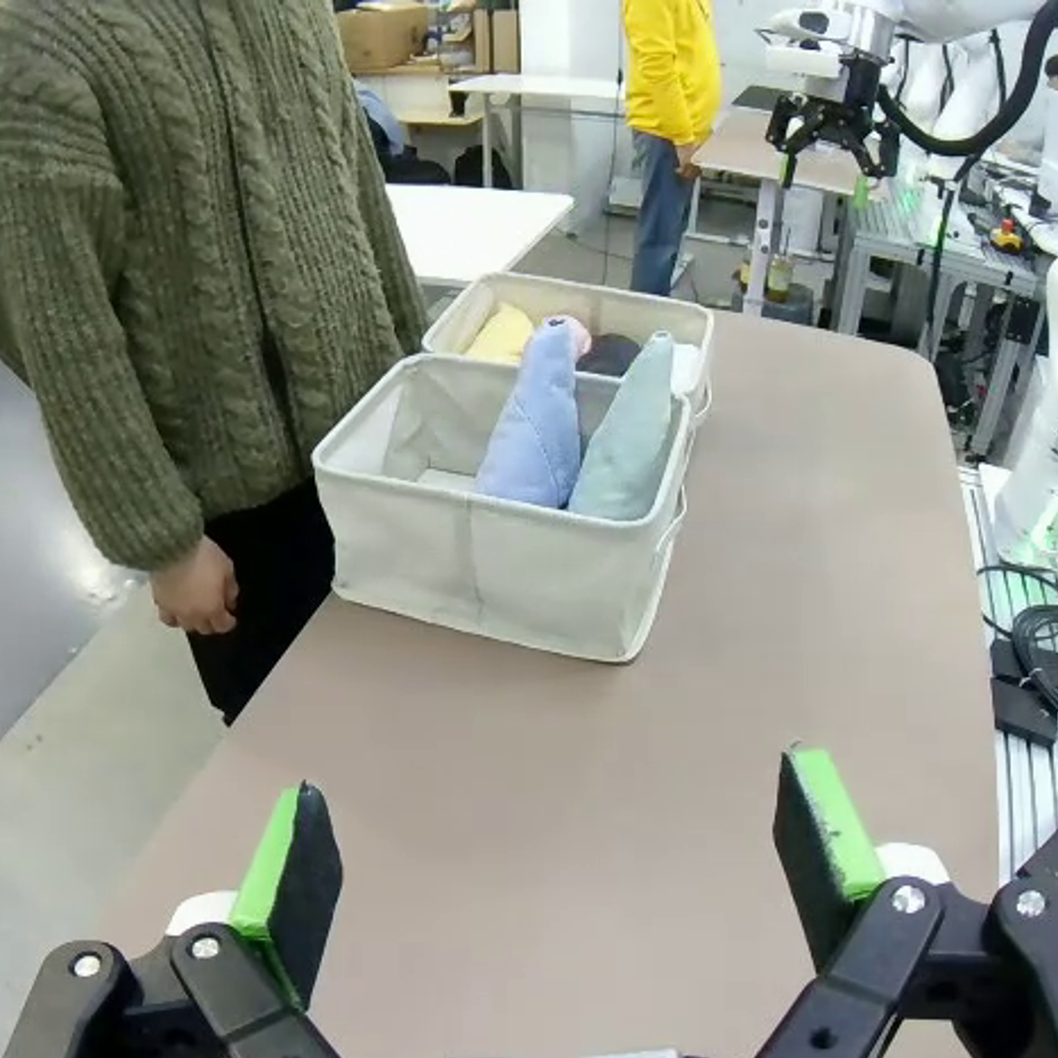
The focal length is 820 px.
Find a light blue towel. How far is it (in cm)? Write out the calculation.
Position in the image: (533, 454)
Edges: (507, 400), (577, 426)
Apparent span = √((577 - 507)² + (426 - 400)²) = 75 px
Actual span ≈ 6.4 cm
Distance from the camera = focal length · actual span / apparent span = 820 · 6.4 / 75 = 70.0 cm
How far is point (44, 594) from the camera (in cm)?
204.1
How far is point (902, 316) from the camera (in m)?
2.927
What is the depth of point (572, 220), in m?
3.974
